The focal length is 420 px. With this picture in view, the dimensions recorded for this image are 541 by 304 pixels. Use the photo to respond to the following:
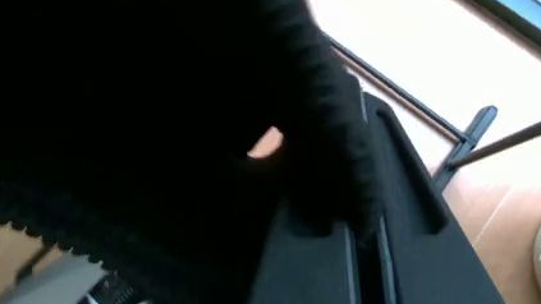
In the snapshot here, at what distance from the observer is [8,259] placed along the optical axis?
111.8cm

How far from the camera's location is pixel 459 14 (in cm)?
110.5

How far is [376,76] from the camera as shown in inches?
42.66

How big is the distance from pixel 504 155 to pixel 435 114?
21.4 cm

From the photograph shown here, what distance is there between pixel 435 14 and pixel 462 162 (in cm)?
45.7

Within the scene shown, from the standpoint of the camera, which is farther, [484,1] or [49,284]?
[484,1]

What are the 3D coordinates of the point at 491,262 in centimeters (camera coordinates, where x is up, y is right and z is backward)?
(-27.7, 55.4, -100.0)

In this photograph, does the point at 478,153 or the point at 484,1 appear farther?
the point at 484,1

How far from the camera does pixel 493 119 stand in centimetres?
102.0

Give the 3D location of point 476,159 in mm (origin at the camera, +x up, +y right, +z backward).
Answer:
(-16, 437, -841)

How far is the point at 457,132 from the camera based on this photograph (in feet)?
3.380

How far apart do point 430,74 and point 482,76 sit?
0.475 ft

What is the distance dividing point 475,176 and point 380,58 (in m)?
0.403

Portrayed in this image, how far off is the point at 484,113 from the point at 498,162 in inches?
5.38

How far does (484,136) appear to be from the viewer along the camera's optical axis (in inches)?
41.28

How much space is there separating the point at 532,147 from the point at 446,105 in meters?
0.250

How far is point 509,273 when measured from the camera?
99.1 cm

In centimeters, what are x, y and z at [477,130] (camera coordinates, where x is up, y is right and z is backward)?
(5.3, 53.4, -101.7)

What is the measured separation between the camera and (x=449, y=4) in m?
1.113

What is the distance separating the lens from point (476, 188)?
1030mm
